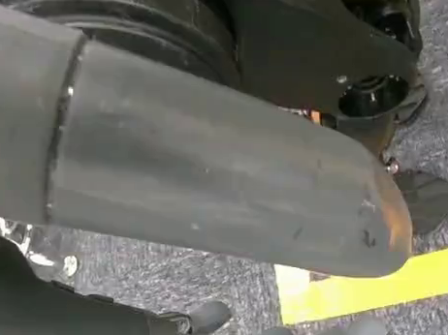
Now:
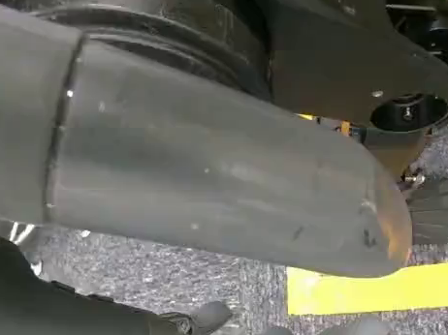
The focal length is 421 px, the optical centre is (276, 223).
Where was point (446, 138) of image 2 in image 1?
[415, 134]
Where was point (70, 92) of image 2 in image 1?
moved
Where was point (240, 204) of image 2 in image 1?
moved
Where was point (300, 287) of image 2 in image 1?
[292, 295]
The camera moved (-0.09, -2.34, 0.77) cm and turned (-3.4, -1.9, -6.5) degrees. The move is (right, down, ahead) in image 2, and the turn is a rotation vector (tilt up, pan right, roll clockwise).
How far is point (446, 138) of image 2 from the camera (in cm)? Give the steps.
Match in image 1: (415, 134)
Lens distortion: small
With the camera's turn undone = (415, 134) rotated by (3.4, 1.9, 6.5) degrees = (444, 124)
Shift in y = 124 − 138 = -14 px
Pixels from centre = 124 − 223 = -99 px
Depth = (focal length × move down − pixels from centre × move ahead) ÷ shift = (421 × (-2.34) − (-99) × 0.77) ÷ (-14) = (-985.14 − (-76.23)) ÷ (-14) = -908.91 ÷ (-14) = 64.9 cm
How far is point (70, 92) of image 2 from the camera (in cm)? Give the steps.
Match in image 1: it moved, so can't triangulate
Estimated depth ≈ 7.9 cm
